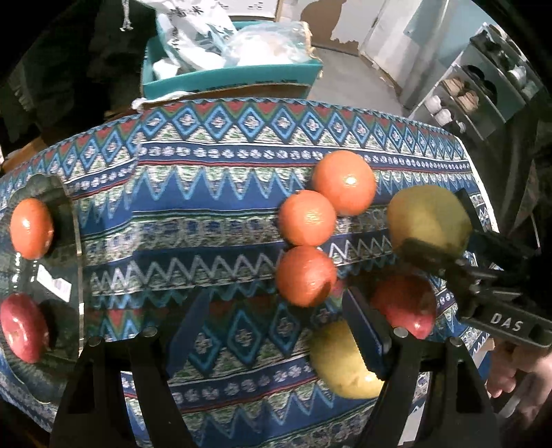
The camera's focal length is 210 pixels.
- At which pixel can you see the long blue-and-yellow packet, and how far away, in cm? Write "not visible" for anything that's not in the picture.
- not visible
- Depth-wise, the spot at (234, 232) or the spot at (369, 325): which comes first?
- the spot at (369, 325)
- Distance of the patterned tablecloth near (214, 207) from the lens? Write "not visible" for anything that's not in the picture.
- approx. 17.3 centimetres
